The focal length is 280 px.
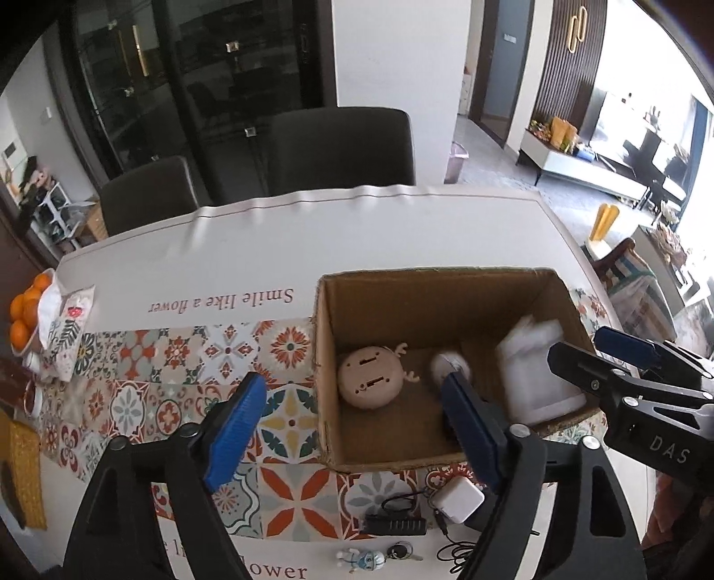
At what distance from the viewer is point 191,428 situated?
72mm

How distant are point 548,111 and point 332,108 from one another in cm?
237.6

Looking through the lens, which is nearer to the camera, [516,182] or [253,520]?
[253,520]

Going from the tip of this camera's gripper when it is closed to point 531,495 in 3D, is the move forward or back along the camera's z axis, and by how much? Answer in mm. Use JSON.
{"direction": "back", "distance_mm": 86}

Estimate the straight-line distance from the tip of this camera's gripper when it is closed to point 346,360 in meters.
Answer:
0.169

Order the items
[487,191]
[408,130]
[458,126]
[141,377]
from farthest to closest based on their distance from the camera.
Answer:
[458,126] > [408,130] > [487,191] > [141,377]

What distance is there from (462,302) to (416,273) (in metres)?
0.070

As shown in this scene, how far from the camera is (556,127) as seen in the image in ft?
4.760

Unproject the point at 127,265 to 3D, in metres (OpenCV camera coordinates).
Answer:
(-0.503, -0.085, 0.452)

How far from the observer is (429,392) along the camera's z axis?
305mm

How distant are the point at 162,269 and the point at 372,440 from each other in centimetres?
47.7

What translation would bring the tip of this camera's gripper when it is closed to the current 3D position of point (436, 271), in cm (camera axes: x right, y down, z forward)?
(6.9, -6.1, 9.1)

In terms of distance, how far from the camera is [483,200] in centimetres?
51.8

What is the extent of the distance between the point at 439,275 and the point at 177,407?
0.366 meters

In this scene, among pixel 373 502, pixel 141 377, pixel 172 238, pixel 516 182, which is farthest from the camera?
pixel 516 182

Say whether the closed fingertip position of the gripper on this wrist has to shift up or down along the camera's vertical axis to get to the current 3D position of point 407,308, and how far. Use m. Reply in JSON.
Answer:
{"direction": "up", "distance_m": 0.029}

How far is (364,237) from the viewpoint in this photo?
457mm

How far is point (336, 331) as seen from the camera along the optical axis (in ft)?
0.941

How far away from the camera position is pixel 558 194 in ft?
6.004

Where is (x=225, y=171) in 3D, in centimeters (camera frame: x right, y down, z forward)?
(-75.2, -77.4, 134.5)

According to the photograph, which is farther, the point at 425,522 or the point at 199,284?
the point at 199,284

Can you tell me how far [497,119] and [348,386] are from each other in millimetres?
3915

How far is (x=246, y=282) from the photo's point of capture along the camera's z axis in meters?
0.411

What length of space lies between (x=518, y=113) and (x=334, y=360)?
2831mm

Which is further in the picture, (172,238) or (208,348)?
(172,238)

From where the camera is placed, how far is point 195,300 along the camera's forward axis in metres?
0.396

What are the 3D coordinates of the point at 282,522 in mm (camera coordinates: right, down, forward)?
(-82, 250, 231)
